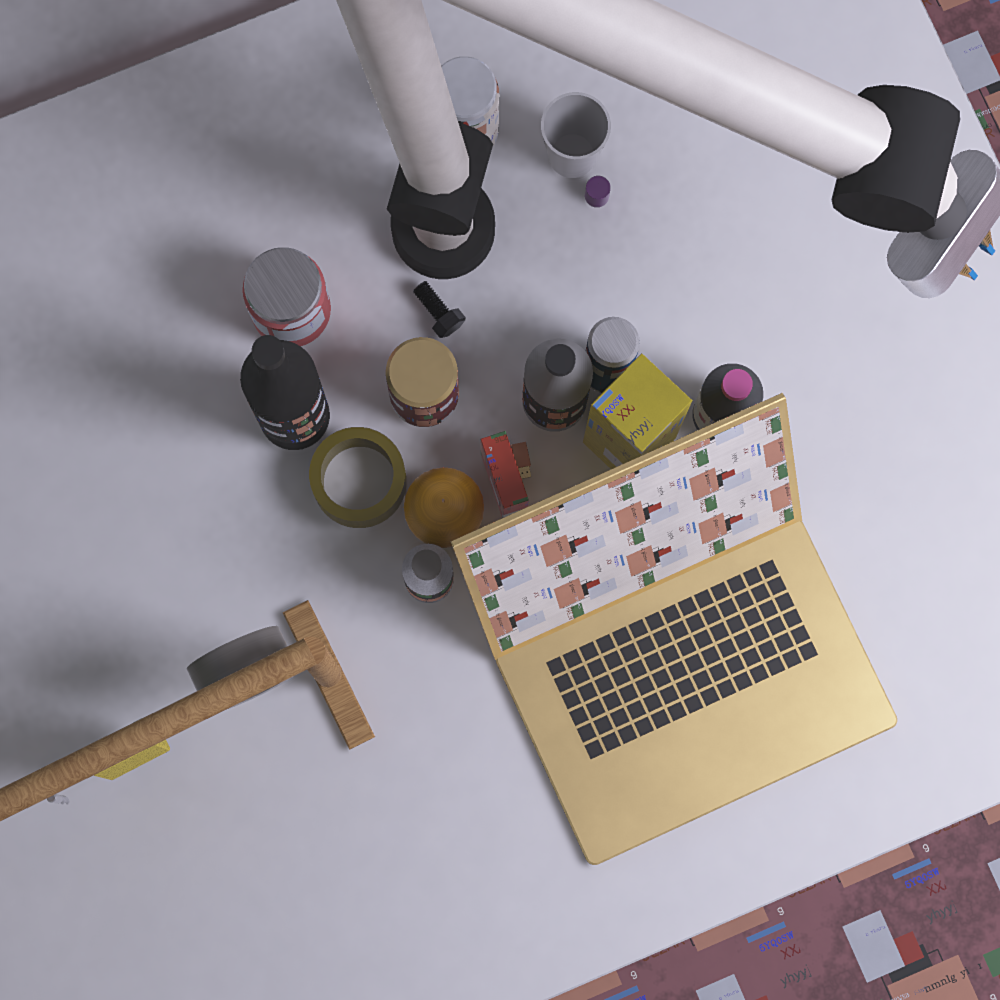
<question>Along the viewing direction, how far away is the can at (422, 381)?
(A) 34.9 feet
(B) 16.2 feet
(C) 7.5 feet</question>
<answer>(C) 7.5 feet</answer>
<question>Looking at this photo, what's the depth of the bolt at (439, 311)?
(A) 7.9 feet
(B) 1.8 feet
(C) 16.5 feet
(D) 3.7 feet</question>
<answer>(A) 7.9 feet</answer>
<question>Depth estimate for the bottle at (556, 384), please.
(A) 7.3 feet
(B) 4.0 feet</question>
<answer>(A) 7.3 feet</answer>
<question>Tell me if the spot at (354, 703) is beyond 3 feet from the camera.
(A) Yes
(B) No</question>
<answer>(A) Yes</answer>
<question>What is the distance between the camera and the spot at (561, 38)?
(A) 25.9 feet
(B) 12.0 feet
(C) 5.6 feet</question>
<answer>(C) 5.6 feet</answer>
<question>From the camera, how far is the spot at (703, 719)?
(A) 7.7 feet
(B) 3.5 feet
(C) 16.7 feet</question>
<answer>(A) 7.7 feet</answer>
